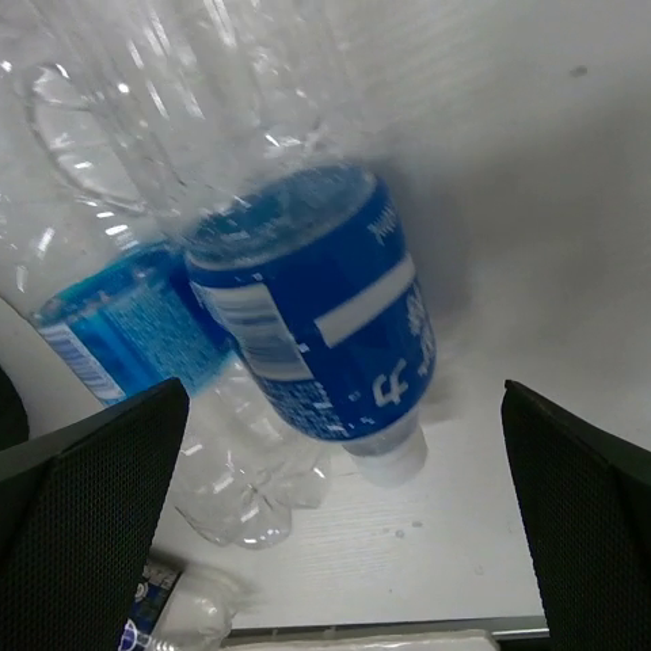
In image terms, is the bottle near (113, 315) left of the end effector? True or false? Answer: true
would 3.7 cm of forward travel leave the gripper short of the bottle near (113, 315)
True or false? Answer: false
